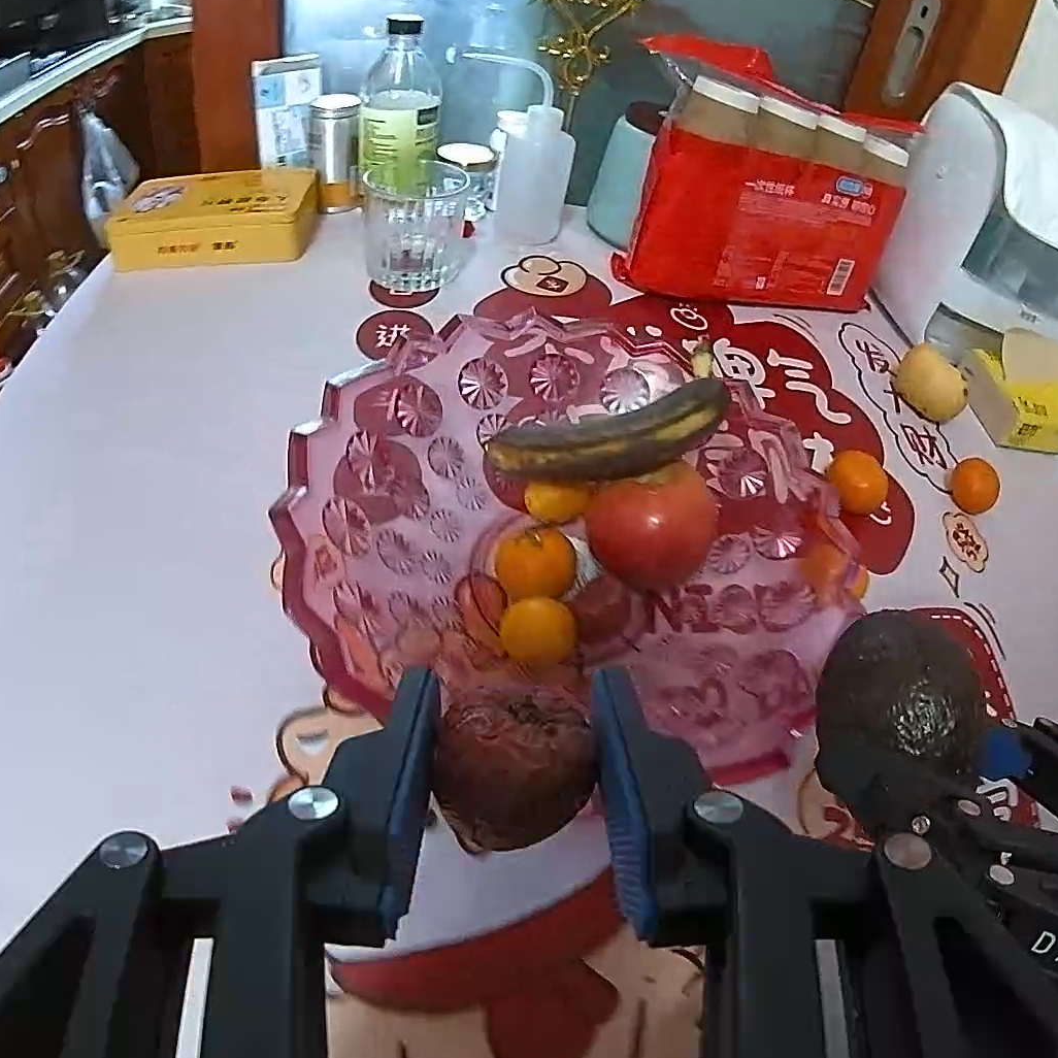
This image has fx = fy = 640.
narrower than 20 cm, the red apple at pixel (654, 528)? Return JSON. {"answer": true}
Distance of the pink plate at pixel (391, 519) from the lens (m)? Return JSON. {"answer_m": 0.308}
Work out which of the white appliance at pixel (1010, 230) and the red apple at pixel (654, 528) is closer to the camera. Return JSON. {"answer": "red apple"}
